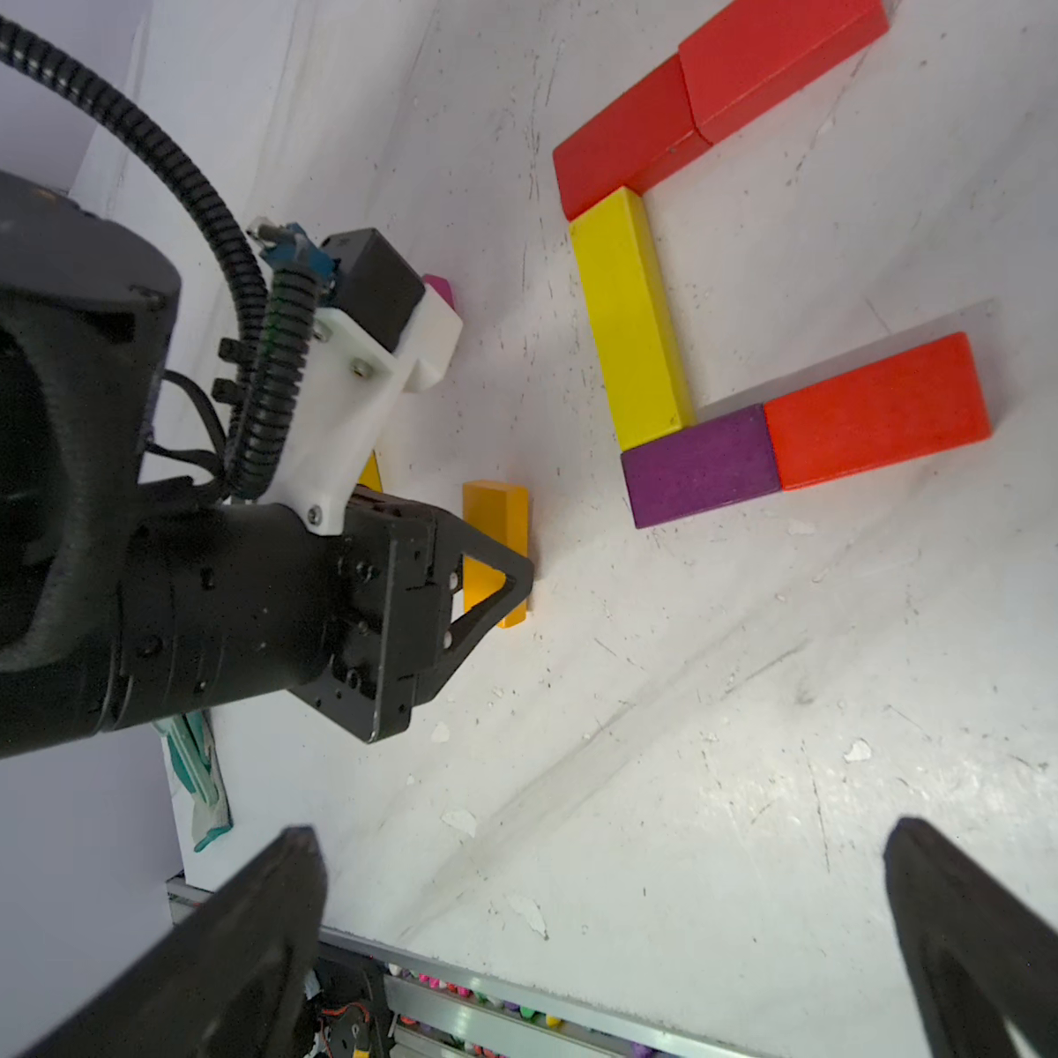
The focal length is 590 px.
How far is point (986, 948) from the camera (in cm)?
7.1
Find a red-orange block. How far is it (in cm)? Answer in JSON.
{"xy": [876, 411], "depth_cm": 18.4}
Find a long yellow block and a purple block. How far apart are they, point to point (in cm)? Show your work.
Long yellow block: at (628, 322), depth ≈ 23.0 cm
Purple block: at (703, 469), depth ≈ 21.6 cm
Gap in the image plane ≈ 6.0 cm
Depth gap = 23.0 − 21.6 = 1.4 cm
Straight-line distance = √(gap in the image plane² + depth gap²) = √(6.0² + 1.4²) = 6.2 cm
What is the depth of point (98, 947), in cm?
61.3
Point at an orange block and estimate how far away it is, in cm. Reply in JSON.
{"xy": [495, 513], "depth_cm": 28.0}
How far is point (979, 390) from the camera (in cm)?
17.1
